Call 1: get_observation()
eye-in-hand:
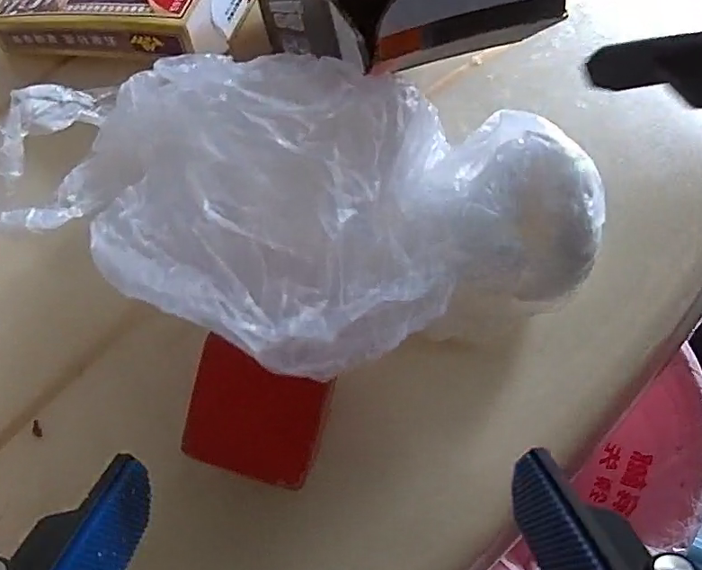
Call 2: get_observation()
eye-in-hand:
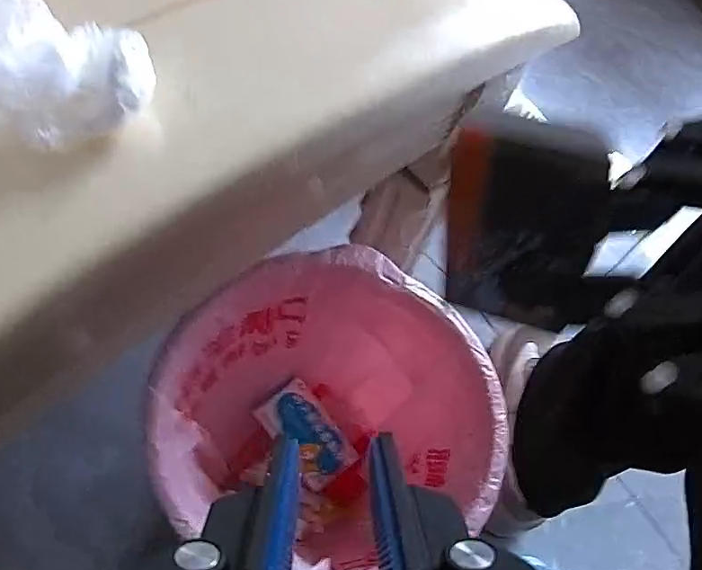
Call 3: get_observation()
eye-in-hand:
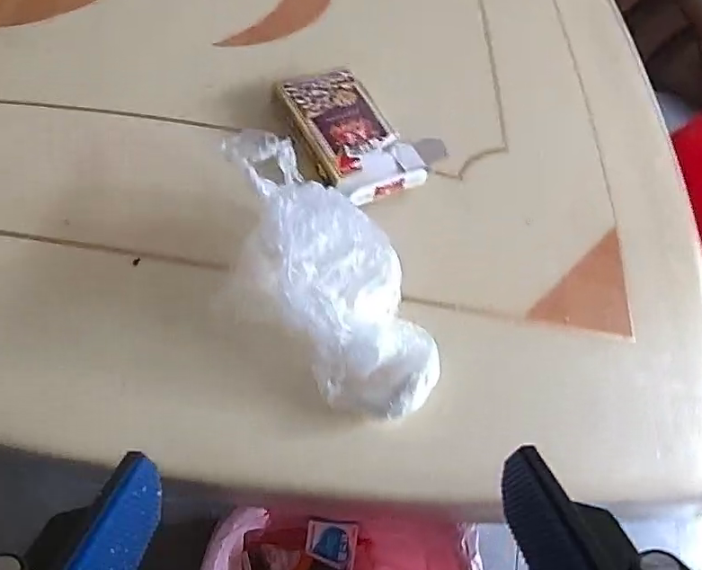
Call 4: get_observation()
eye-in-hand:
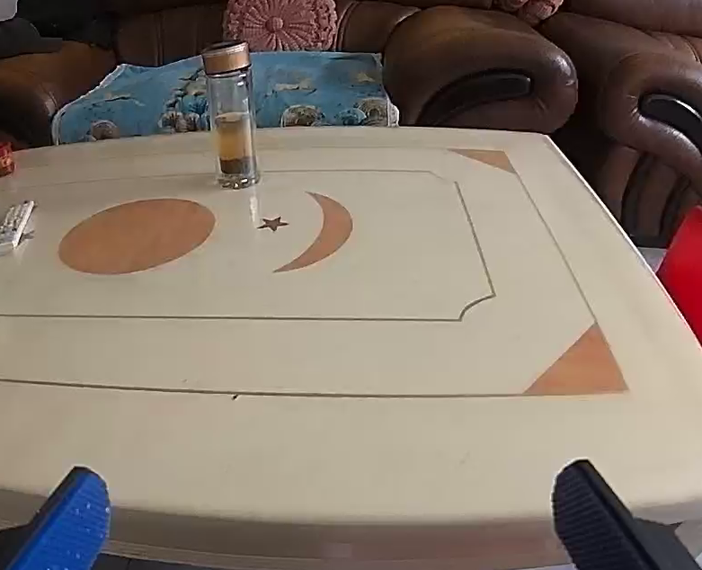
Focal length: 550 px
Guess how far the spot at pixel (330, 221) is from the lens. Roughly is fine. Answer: 69 cm
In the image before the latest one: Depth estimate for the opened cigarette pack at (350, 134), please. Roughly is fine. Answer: 35 cm
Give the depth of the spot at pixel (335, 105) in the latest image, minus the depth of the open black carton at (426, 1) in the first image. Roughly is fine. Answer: 125 cm
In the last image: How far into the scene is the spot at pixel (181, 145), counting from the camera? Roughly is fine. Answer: 95 cm
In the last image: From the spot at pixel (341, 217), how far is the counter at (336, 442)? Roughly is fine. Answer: 36 cm
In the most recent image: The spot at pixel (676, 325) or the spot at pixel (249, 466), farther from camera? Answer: the spot at pixel (676, 325)
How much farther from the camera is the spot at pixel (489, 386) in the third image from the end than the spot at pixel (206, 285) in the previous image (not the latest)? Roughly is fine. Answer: 10 cm
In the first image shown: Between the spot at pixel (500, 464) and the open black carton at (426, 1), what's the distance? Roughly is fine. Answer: 12 cm
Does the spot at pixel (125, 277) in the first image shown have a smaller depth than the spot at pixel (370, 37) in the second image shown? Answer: yes
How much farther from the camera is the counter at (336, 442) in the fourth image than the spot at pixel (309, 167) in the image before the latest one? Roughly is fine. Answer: 6 cm
